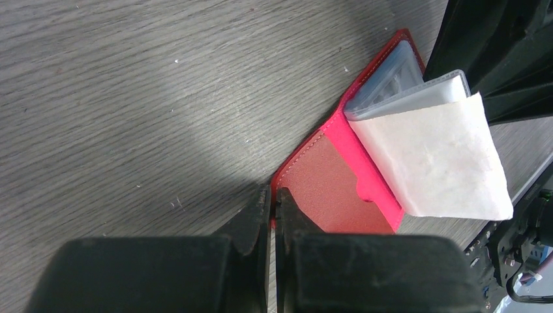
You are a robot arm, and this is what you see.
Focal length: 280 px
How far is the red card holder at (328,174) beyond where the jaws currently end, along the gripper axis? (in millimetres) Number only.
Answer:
19
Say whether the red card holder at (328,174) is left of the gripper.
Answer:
nope
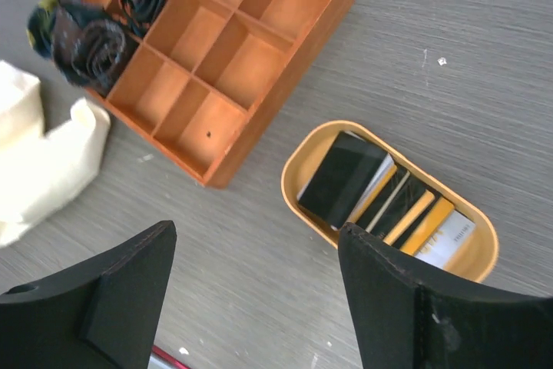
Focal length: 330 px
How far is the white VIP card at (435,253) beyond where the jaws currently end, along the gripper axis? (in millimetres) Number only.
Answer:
65
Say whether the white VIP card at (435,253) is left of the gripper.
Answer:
nope
